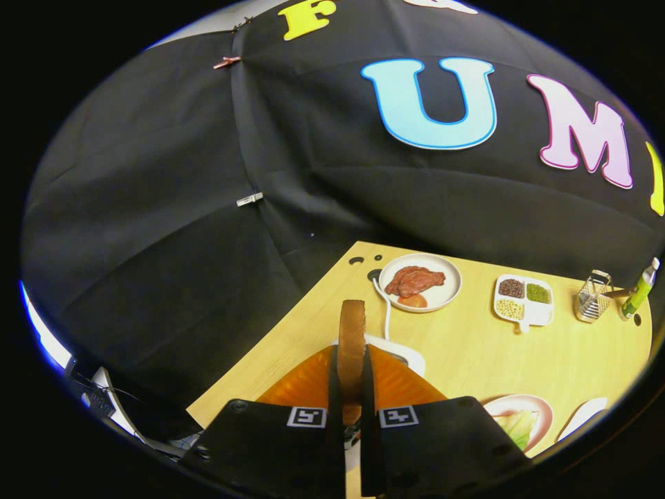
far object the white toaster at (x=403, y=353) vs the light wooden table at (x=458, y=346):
The light wooden table.
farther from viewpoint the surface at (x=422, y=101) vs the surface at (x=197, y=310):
The surface at (x=197, y=310).
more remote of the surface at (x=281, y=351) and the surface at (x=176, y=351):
The surface at (x=176, y=351).
